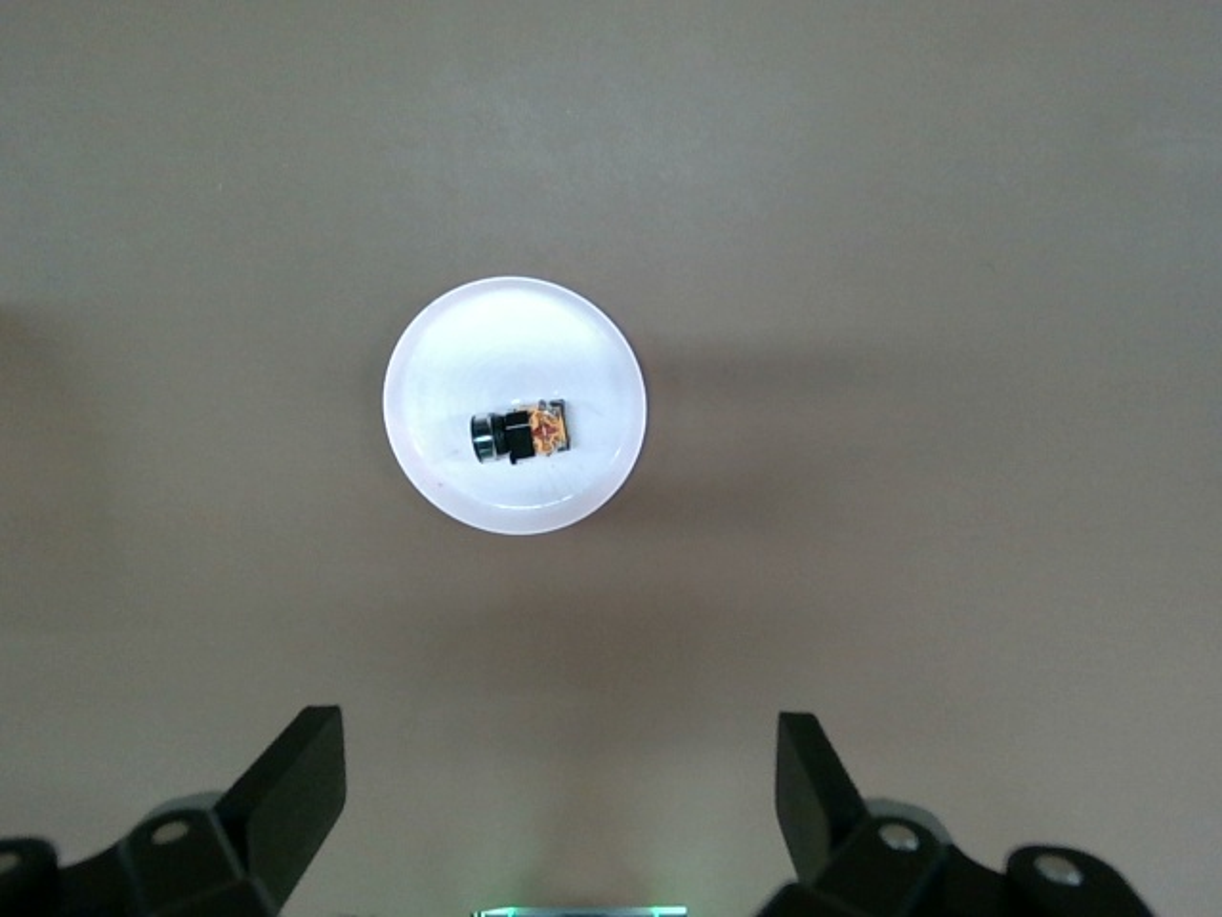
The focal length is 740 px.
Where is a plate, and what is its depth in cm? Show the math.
Location: (499, 344)
Opposite edges: (384, 405), (646, 405)
Span in the image = 646 − 384 = 262 px
Physical span ≈ 18.5 cm
Distance from the camera = focal length × physical span / span in the image = 740 × 18.5 / 262 = 52.3 cm
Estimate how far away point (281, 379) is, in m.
0.533
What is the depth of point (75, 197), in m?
0.499
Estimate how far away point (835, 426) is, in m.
0.542
